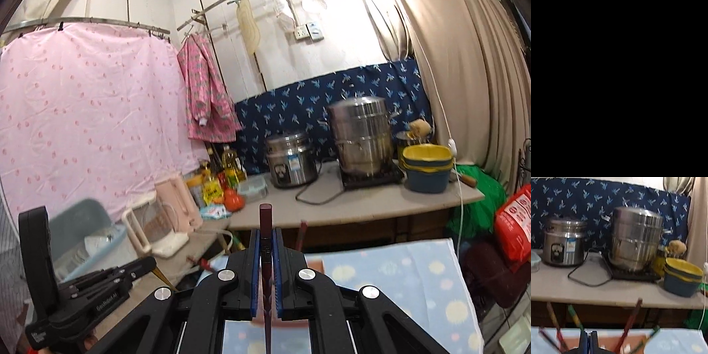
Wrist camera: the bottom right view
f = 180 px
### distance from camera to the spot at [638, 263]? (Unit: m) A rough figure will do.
Approx. 0.94 m.

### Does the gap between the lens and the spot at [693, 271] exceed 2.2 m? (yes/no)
No.

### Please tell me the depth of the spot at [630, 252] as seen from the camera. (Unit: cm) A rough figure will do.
Approx. 90 cm.

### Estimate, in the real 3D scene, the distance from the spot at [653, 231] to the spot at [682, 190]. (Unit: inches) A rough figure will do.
Approx. 24 in.

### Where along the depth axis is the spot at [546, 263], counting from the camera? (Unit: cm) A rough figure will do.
Approx. 98 cm.

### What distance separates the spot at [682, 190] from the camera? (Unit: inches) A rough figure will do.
Approx. 48 in.

